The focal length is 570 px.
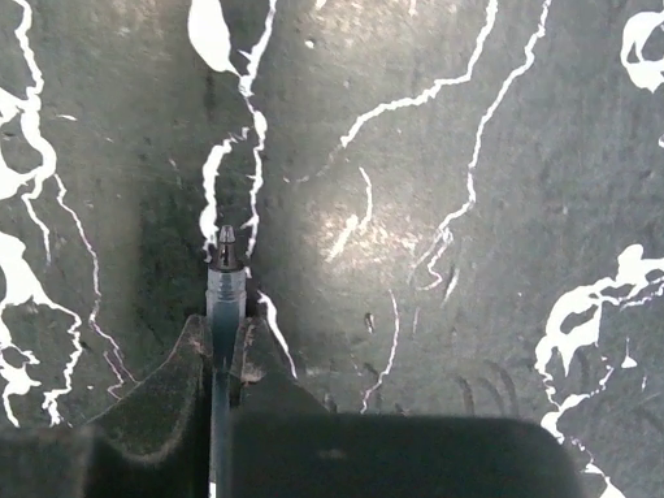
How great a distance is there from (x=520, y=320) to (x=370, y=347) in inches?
1.64

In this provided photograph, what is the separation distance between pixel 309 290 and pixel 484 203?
49 millimetres

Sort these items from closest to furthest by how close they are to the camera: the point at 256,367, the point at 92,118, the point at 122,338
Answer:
1. the point at 256,367
2. the point at 92,118
3. the point at 122,338

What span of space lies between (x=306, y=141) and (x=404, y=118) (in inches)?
0.94

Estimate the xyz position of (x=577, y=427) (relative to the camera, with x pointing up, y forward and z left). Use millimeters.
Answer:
(-54, 178, -73)

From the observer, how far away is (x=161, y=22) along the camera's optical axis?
0.398 feet

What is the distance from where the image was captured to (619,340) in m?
0.169

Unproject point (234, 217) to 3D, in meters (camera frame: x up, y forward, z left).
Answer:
(0.008, 0.139, 0.025)

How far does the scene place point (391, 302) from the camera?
15.4cm

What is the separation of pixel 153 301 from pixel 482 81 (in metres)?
0.097

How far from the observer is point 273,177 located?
0.137 m

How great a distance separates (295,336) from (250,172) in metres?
0.047

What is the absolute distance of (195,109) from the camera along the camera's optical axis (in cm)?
12.9

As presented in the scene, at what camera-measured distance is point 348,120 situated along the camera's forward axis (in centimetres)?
13.5

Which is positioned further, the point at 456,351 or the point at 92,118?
the point at 456,351

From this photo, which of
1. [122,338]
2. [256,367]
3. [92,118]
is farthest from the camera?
[122,338]

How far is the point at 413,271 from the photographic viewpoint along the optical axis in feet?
0.498

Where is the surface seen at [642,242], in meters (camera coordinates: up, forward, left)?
(0.002, 0.159, -0.081)

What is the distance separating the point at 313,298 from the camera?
150mm

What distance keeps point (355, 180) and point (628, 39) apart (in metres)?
0.069

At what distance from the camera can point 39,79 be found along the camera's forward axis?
0.121 metres

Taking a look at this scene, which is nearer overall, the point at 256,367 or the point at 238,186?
the point at 256,367

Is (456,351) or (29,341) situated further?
(456,351)
